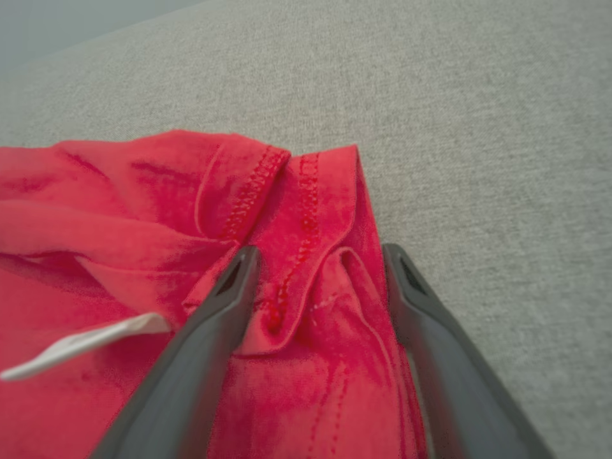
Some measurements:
### the camera and point column 478, row 192 less than 6 centimeters apart? Answer in JSON.
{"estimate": false}

### the camera and point column 403, row 245 less than 7.5 centimeters apart? Answer in JSON.
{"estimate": false}

### the camera and point column 235, row 65 less than 8 centimeters apart? Answer in JSON.
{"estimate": false}

### the camera and point column 19, row 248 less than 20 centimeters apart? Answer in JSON.
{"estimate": true}

### the camera and point column 131, row 126 less than 27 centimeters apart? Answer in JSON.
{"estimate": true}

